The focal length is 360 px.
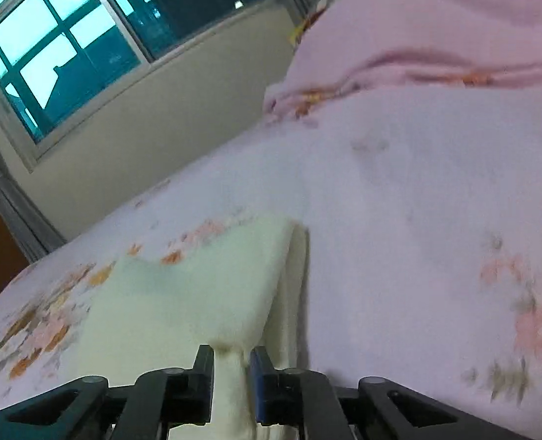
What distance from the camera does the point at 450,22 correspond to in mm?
416

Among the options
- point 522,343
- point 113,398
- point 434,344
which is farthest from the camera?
point 434,344

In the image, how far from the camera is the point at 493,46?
0.386 meters

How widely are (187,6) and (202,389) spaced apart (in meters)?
1.851

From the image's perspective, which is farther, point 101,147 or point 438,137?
point 101,147

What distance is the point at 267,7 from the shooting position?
59.39 inches

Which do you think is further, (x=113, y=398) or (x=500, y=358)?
(x=500, y=358)

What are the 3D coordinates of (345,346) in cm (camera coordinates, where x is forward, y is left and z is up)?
(18.6, -4.1, -6.7)

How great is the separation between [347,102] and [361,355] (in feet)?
1.507

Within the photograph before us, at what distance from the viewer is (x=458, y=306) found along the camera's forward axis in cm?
17.1

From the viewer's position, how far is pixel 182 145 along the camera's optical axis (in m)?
1.696

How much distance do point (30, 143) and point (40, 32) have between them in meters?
0.638

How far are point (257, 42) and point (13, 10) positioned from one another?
1.389 meters

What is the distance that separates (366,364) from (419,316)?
39 millimetres

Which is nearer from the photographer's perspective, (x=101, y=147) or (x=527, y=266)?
(x=527, y=266)

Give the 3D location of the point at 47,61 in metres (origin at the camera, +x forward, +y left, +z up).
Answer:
(1.561, 1.147, 0.898)

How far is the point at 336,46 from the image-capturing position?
1.874 feet

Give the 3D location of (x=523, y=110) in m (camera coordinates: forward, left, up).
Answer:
(0.312, -0.272, 0.125)

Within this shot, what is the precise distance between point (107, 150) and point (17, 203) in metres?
0.584

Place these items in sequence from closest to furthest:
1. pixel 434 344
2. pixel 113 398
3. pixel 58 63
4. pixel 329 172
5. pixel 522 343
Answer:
pixel 113 398, pixel 522 343, pixel 434 344, pixel 329 172, pixel 58 63

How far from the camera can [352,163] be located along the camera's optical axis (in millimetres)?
397

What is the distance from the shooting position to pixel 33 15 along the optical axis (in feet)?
4.771

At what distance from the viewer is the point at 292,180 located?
0.441m
